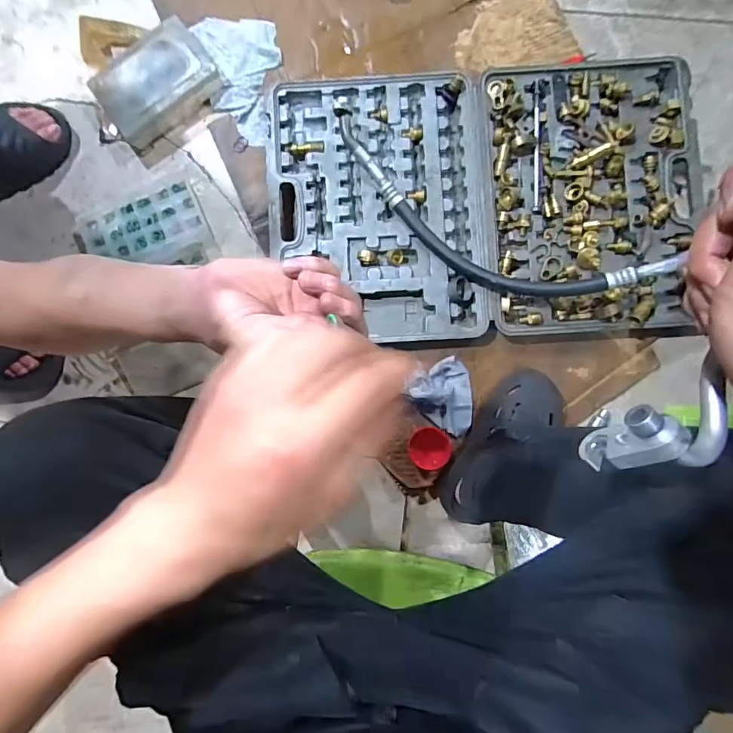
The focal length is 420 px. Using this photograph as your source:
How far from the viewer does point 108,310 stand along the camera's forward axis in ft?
1.121

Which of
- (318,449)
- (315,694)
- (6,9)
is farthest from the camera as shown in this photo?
(6,9)

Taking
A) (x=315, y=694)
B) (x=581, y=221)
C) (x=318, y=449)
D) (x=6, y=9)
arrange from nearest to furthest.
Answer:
(x=318, y=449), (x=315, y=694), (x=581, y=221), (x=6, y=9)

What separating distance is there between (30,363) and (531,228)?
2.833ft

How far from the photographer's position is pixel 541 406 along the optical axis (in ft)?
2.162

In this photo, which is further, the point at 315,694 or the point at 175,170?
the point at 175,170

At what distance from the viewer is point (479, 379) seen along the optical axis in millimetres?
731

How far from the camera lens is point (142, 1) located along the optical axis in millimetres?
792

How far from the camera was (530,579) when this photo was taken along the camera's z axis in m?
0.360

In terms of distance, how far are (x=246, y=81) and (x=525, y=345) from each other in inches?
26.54

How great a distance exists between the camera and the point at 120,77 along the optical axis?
0.736m

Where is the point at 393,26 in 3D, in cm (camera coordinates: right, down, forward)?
(4.8, -60.8, 75.9)

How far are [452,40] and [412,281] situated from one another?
1.532 feet

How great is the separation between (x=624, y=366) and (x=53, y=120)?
107.2cm

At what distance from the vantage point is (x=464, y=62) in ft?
2.548

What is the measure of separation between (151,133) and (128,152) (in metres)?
0.055

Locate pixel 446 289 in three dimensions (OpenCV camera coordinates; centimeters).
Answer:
(13.1, -12.6, 70.1)

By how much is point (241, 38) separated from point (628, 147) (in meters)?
0.699

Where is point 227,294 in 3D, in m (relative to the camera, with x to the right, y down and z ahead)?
(-0.094, -0.048, 0.286)

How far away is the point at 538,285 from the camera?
65.3 cm

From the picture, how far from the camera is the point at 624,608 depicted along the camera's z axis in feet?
1.006

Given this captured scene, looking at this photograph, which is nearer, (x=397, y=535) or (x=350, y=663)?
(x=350, y=663)

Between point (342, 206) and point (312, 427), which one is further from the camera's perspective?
point (342, 206)
